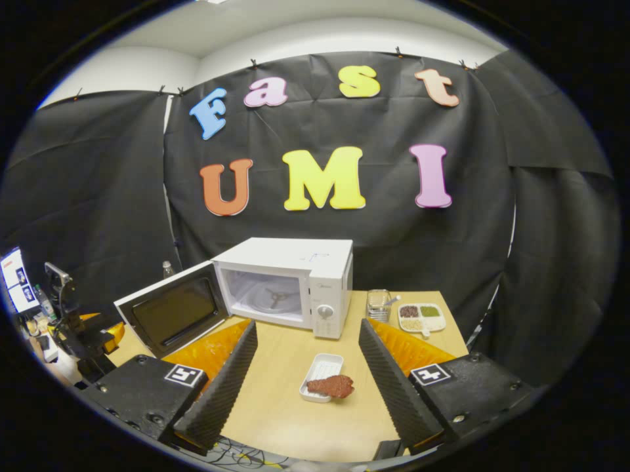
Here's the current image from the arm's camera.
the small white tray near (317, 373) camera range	40.3 centimetres
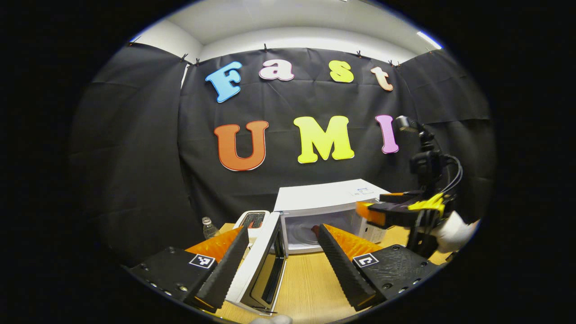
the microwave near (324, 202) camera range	40.7 centimetres
